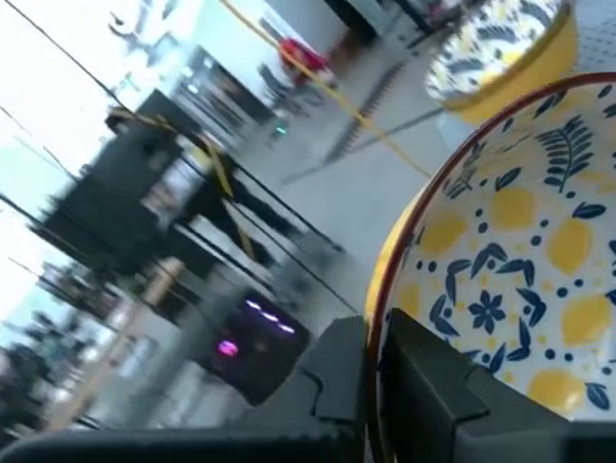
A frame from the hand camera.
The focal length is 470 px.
Estimate depth: pixel <283, 319>. Report lengths in meters. Leave out the unit.
=> 2.63
Camera-wise, pixel <129, 52> or pixel <536, 258>, which is closer?
=> pixel <536, 258>
Is pixel <353, 324> further back in the scene than pixel <94, 327>?
=> No.
Check: pixel <511, 288> nearer than 0.2 metres to camera?
=> Yes.
